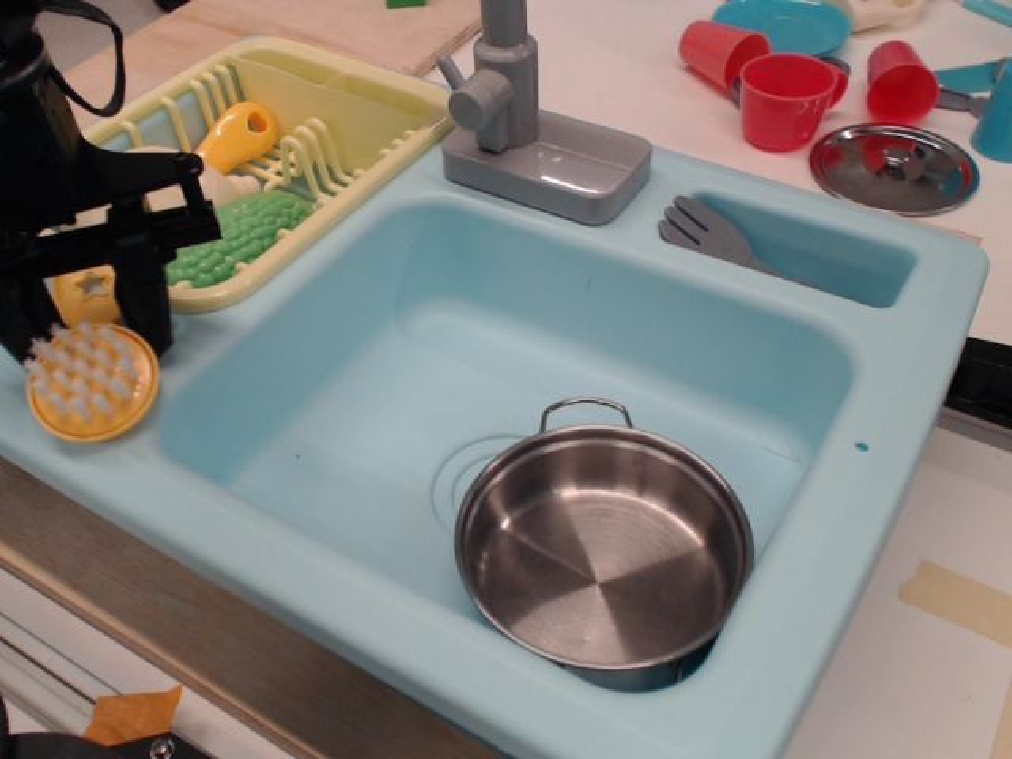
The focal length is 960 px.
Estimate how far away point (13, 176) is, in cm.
28.4
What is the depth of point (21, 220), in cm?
29.1
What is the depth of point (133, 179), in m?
0.304
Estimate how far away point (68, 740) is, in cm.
26.6
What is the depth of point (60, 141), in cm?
29.3
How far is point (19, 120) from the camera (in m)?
0.273
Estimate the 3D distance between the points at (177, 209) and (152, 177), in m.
0.020
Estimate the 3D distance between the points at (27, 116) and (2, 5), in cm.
2.9
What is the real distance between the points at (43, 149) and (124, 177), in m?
0.028
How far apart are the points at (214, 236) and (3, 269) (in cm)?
6.6
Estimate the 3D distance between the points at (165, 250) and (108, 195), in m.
0.029
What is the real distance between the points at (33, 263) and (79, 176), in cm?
3.2
